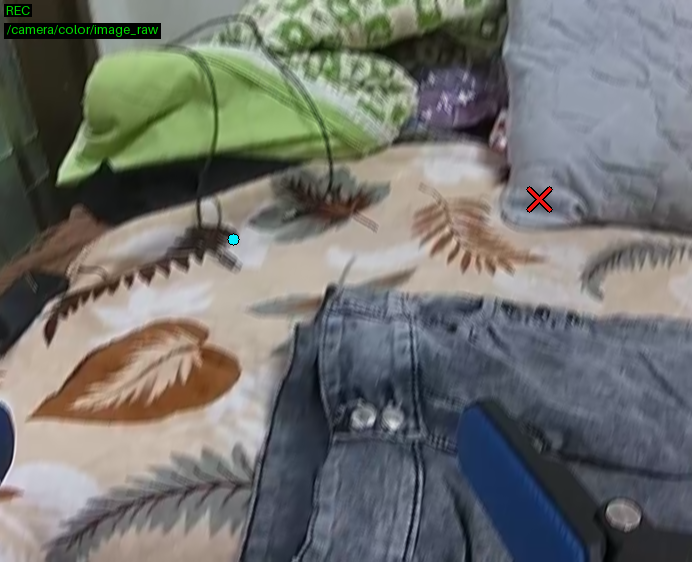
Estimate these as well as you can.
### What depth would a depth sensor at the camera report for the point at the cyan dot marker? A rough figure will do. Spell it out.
five hundred seventy-seven millimetres

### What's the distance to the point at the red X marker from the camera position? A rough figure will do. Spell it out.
six hundred nine millimetres

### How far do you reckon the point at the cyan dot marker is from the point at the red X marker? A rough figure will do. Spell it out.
three hundred sixty-nine millimetres

